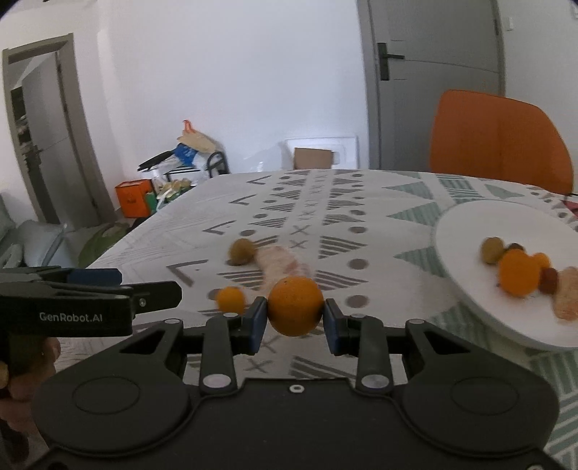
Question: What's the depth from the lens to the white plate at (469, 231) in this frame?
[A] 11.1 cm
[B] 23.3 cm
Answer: B

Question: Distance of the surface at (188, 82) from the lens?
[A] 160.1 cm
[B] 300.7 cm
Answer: A

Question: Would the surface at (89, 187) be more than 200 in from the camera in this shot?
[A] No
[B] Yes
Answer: A

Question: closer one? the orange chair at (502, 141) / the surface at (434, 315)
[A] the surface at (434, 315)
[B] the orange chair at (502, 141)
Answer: A

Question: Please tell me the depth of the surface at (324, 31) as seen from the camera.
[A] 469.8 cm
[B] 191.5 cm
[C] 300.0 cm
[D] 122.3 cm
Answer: D

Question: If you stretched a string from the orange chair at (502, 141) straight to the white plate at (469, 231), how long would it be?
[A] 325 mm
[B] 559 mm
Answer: B

